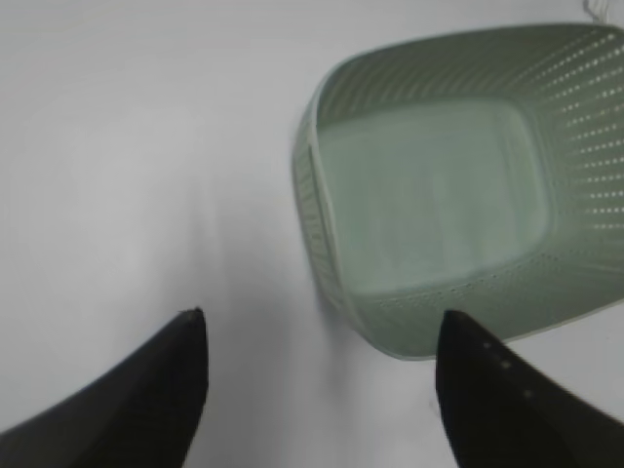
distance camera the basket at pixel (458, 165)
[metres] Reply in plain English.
About 0.315 m from the camera.
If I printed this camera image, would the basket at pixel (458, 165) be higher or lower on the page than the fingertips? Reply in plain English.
In the camera image, the basket at pixel (458, 165) appears higher than the fingertips.
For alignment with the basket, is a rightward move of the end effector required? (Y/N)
Y
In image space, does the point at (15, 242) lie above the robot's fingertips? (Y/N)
Y.
